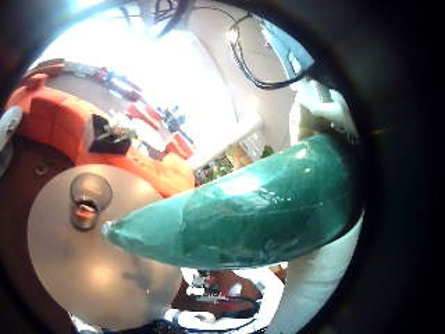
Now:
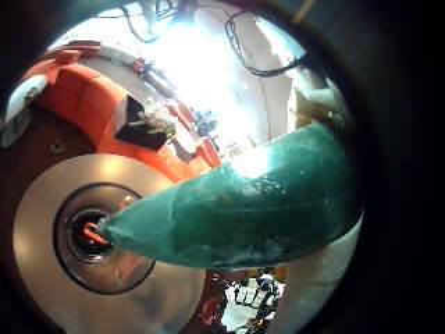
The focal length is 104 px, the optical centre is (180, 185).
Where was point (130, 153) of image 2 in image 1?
[103, 162]
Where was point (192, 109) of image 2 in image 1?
[159, 108]
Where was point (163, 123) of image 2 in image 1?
[126, 130]
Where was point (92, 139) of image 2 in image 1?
[69, 157]
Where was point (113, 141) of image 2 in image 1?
[87, 154]
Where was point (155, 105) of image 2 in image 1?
[117, 116]
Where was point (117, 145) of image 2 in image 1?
[91, 157]
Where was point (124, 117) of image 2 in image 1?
[93, 133]
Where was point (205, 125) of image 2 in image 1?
[174, 121]
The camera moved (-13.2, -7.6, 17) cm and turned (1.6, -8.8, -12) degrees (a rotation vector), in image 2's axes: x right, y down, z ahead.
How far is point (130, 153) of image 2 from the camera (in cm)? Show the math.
Match in image 1: (103, 162)
Lens distortion: too large to triangulate
Depth ≈ 63.0 cm
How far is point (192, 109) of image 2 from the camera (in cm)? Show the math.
Match in image 1: (159, 108)
Lens distortion: too large to triangulate
Depth ≈ 430.7 cm
